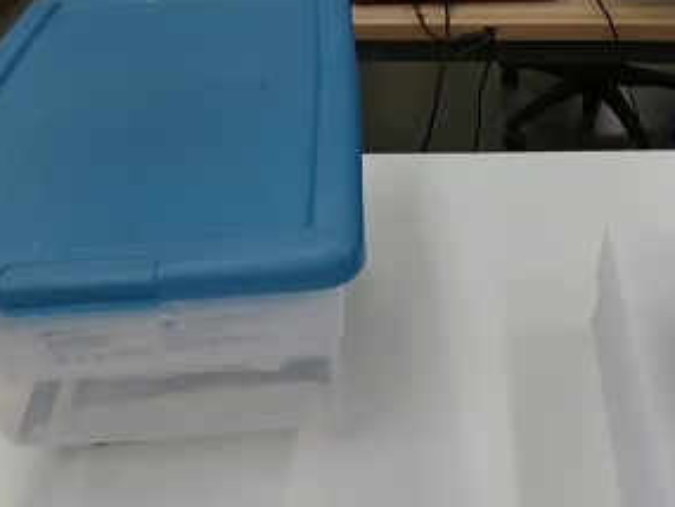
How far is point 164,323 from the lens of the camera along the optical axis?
0.422 metres

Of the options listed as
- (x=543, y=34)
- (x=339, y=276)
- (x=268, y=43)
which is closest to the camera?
(x=339, y=276)

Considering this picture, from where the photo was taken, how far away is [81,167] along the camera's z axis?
459 millimetres

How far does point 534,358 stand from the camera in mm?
576

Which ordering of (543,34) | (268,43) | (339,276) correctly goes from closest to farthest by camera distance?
(339,276), (268,43), (543,34)

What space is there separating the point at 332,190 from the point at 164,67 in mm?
208

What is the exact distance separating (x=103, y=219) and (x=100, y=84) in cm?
15.9

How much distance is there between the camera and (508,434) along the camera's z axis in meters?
0.529

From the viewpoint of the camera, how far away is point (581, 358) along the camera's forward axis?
1.878ft

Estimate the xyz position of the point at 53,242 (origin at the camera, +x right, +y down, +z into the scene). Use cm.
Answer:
(-15.9, -0.6, 40.6)

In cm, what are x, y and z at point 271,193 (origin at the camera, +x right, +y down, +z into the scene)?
(-3.9, -3.6, 42.4)

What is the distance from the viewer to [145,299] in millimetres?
386

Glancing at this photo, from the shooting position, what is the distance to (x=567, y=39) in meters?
1.156

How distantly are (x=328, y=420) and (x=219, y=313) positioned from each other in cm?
14.1

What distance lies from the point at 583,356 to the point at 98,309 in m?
0.376

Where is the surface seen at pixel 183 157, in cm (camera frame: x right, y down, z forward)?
(-9.8, -6.2, 46.0)

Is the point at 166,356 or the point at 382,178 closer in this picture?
the point at 166,356

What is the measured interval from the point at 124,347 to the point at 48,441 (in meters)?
0.128

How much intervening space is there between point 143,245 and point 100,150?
0.110 meters

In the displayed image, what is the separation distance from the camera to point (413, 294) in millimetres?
634

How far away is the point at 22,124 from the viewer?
1.632 ft

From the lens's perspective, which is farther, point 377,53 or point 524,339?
point 377,53

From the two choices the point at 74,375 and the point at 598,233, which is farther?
the point at 598,233
